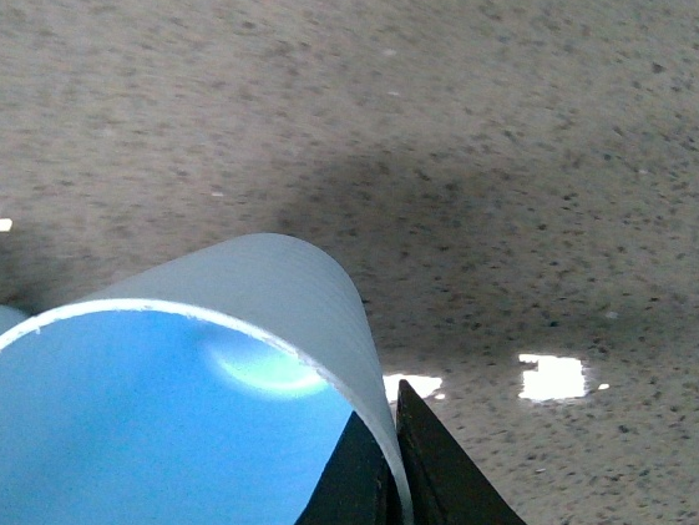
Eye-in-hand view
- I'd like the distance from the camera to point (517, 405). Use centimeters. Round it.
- Somewhere near 17 cm.
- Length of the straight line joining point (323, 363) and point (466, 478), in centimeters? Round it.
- About 3 cm, straight-line.
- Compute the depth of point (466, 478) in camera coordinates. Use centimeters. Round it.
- Maybe 7 cm.
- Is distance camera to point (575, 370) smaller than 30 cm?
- Yes.
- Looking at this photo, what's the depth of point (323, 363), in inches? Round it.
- It's 3 in away.
